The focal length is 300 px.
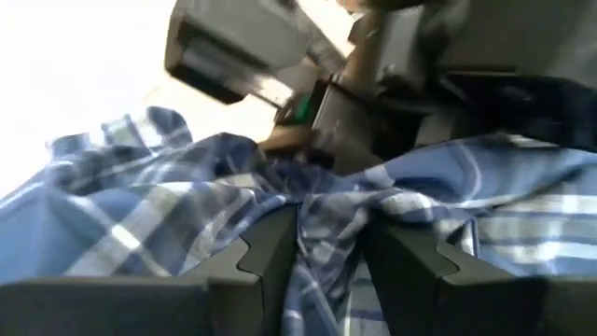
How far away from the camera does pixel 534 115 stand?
0.293 feet

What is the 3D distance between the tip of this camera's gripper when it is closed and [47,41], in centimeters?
24.5

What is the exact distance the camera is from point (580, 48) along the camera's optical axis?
0.071m

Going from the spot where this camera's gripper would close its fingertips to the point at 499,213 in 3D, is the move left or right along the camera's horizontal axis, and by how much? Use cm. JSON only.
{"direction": "right", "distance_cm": 5.3}

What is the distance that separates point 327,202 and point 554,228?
0.230ft

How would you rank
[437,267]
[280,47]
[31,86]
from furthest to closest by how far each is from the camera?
[31,86], [280,47], [437,267]

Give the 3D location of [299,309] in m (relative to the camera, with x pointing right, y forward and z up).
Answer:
(0.001, 0.082, -0.038)

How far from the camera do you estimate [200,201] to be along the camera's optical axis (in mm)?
102

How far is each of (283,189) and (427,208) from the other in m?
0.048

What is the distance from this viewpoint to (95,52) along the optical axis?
237 mm

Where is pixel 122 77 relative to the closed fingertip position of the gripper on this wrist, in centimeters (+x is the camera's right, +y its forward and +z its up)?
(-15.0, 13.5, 9.1)

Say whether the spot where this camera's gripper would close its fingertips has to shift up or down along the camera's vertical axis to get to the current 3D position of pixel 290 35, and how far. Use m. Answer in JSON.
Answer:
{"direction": "up", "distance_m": 0.055}

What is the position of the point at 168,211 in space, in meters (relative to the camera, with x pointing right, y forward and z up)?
(-0.042, 0.100, -0.015)

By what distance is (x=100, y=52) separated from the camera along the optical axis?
0.239m

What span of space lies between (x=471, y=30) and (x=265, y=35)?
0.056 meters

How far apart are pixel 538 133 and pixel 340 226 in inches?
2.90

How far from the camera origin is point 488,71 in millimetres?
79

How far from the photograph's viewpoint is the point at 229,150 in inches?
4.72

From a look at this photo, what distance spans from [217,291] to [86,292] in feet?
0.049

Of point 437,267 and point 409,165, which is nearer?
point 437,267

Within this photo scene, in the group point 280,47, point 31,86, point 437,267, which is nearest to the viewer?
point 437,267

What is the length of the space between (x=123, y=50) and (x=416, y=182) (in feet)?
0.857

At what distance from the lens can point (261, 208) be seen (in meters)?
0.101

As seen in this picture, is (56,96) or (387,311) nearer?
(387,311)

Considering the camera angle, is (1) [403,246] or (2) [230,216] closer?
(1) [403,246]

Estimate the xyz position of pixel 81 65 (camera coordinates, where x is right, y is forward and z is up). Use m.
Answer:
(-0.161, 0.227, 0.077)

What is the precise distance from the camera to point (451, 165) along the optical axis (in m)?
0.095
